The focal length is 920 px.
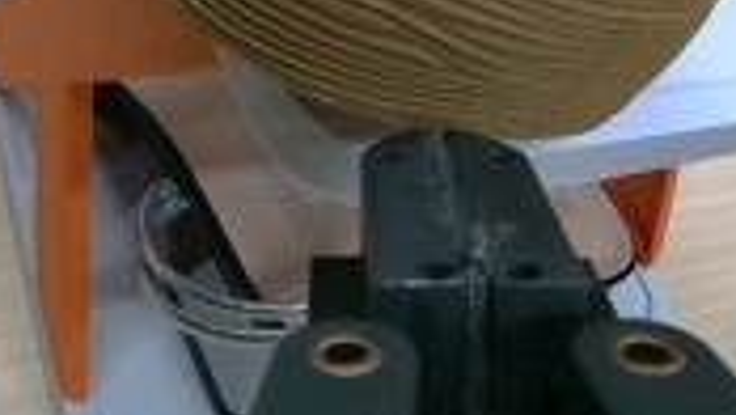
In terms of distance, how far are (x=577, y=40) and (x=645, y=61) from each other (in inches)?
0.62

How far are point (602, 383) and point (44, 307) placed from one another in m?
0.220

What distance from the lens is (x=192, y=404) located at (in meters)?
0.273

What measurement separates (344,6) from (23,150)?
20.2 centimetres

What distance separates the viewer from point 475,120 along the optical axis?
0.121m

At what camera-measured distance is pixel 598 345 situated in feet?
0.244

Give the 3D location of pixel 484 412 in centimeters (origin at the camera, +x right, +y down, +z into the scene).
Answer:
(1.0, 1.8, 8.3)

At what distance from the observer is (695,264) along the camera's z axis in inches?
16.23

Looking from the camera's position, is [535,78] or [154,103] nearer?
[535,78]

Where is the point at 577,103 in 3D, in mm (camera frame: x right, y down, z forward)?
(31, -16, 136)

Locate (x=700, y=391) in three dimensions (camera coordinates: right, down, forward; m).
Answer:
(0.024, 0.013, 0.068)

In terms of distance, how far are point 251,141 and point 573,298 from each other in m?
0.207

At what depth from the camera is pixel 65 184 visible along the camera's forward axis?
0.231 metres

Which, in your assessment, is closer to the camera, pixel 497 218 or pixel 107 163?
pixel 497 218

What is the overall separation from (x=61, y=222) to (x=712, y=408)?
200mm

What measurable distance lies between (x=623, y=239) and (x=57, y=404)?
183 mm

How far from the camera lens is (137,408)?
0.265 m

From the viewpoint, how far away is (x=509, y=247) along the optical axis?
0.085 metres

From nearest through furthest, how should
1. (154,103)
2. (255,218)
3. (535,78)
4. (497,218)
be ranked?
(497,218) < (535,78) < (255,218) < (154,103)

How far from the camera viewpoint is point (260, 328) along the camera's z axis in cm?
21.3

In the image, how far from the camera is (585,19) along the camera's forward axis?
121 mm

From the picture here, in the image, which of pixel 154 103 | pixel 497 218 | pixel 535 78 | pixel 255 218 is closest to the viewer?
pixel 497 218

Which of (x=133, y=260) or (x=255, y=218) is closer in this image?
(x=255, y=218)
